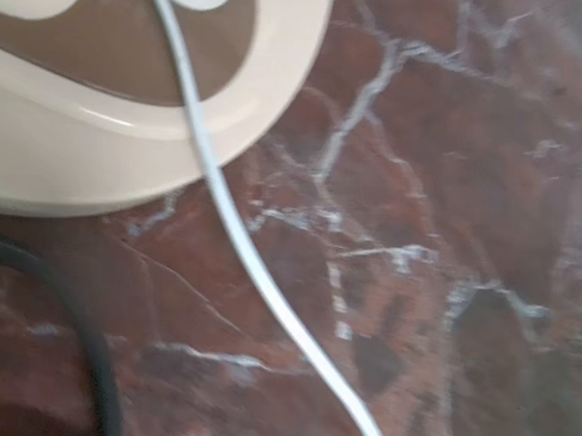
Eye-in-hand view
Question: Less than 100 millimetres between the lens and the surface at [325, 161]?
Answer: No

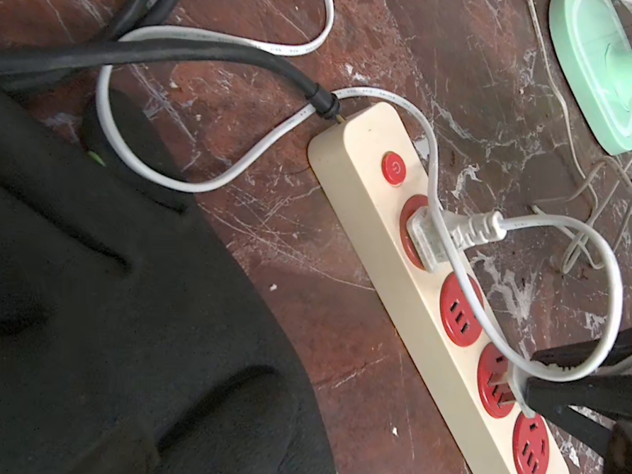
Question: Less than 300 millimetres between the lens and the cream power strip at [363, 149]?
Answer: Yes

